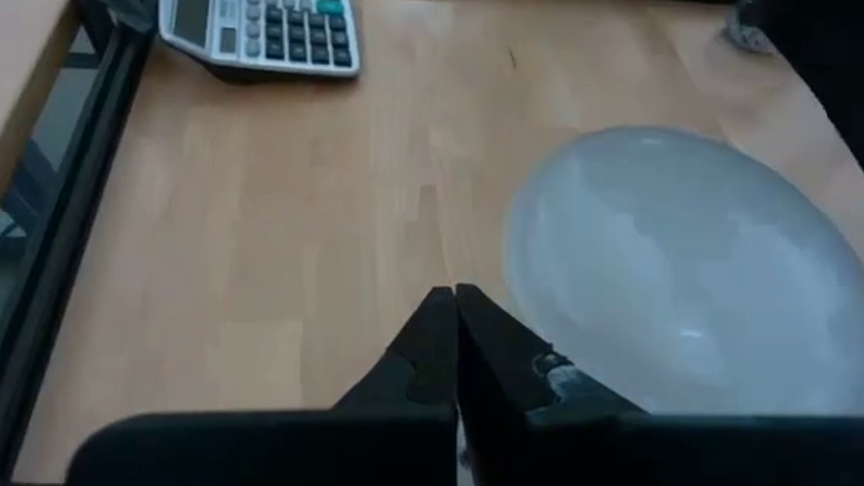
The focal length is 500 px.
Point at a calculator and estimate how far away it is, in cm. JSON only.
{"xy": [255, 23], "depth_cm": 37.6}
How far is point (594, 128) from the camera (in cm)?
40.0
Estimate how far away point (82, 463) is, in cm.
3.6
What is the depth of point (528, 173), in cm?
36.3
